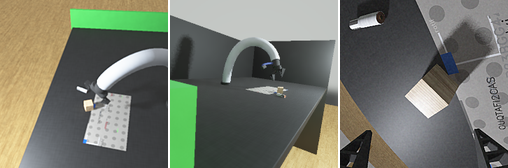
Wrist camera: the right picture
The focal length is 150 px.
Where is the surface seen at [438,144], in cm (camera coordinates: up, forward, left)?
(-12.1, 28.9, -2.9)

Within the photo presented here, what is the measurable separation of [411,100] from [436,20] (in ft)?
0.338

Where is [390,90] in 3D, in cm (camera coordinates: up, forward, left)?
(-1.1, 26.9, 5.9)

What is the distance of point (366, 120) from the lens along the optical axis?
100.06 inches

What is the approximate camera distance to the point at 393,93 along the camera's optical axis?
0.271 metres

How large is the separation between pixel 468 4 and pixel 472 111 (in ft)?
0.472

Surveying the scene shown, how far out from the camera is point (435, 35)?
176mm

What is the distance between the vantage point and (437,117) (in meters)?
0.248

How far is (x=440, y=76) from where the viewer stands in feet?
0.608

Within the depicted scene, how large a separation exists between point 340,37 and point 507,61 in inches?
11.65

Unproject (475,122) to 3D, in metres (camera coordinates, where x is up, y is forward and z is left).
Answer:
(-0.059, 0.216, -0.077)

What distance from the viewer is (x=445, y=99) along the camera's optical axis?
6.64 inches

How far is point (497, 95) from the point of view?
0.580ft

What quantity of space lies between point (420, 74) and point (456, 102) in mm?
65

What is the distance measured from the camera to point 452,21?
157 millimetres

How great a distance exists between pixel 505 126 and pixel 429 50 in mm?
152

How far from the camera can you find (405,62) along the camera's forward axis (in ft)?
0.720
